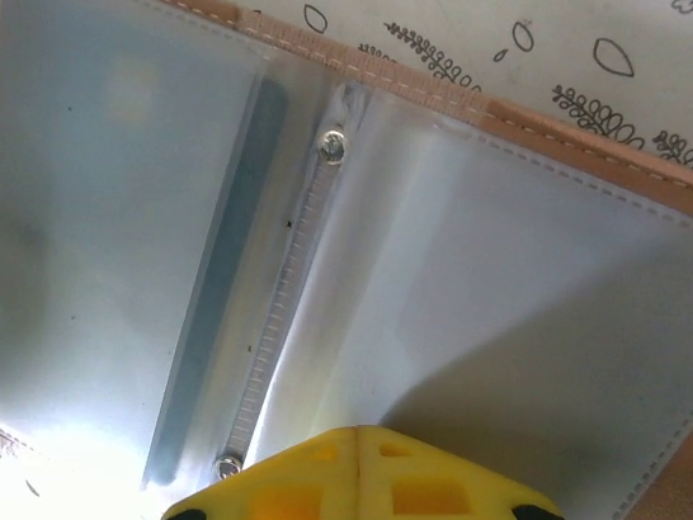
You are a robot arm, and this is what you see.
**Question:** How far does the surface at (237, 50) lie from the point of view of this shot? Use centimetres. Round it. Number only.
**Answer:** 9

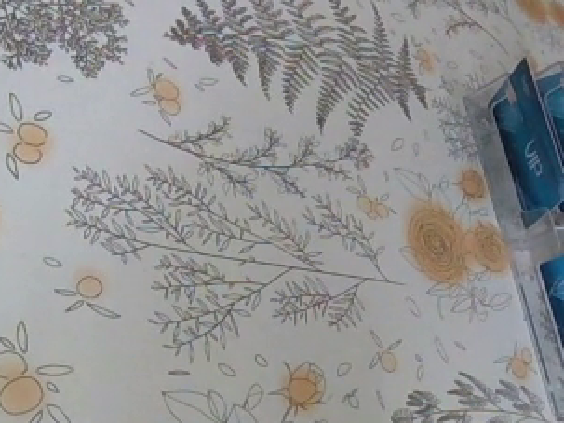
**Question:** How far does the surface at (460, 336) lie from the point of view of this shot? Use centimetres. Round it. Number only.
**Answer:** 35

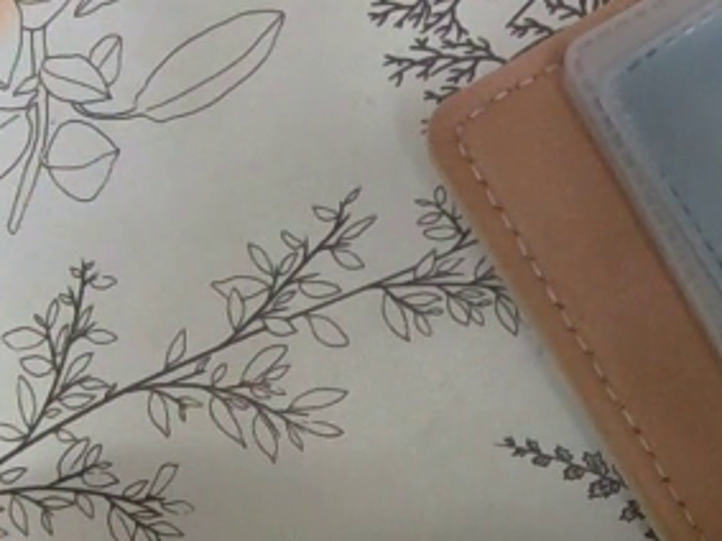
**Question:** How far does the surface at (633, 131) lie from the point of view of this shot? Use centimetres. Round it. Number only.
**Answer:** 10

